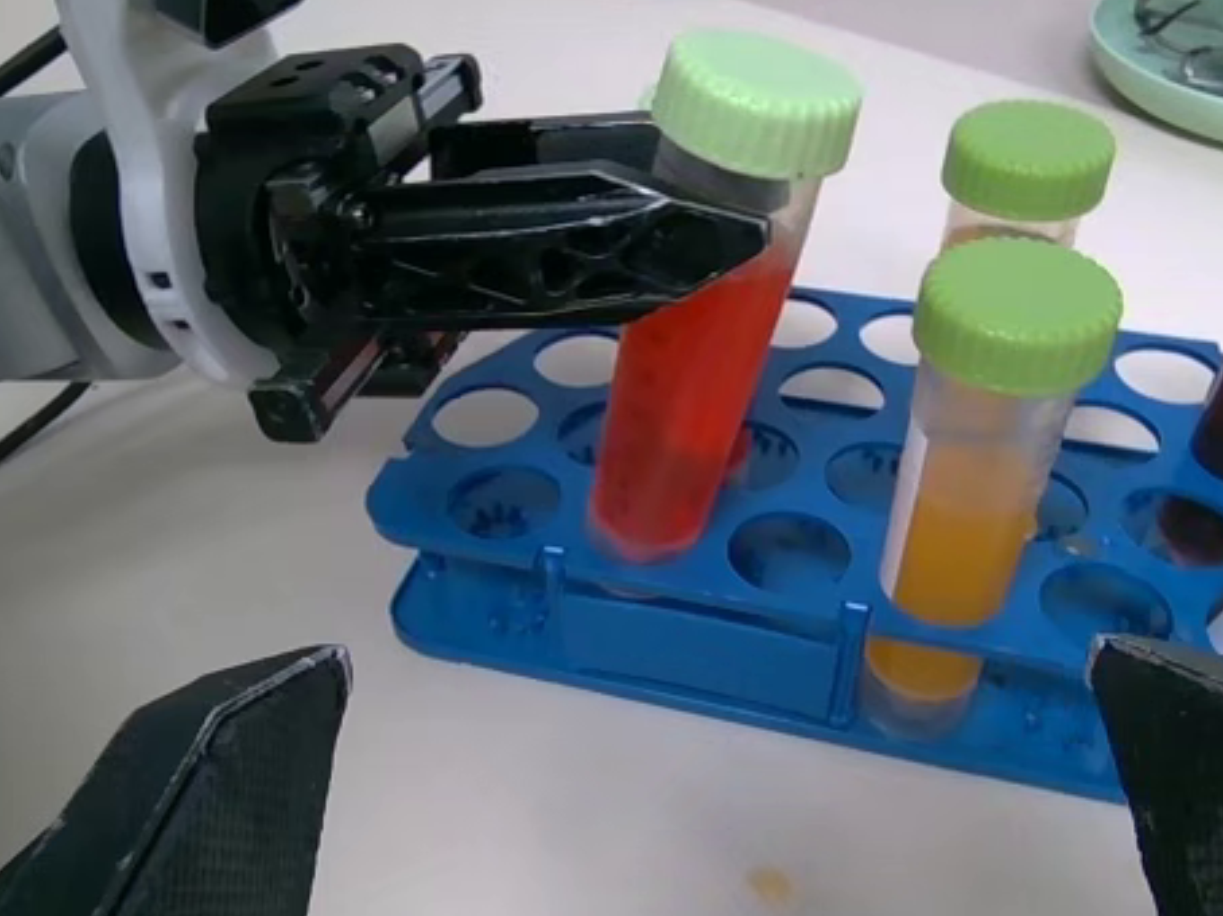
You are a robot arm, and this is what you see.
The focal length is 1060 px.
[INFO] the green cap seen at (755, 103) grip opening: 0.034 m
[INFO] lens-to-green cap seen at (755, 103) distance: 0.172 m
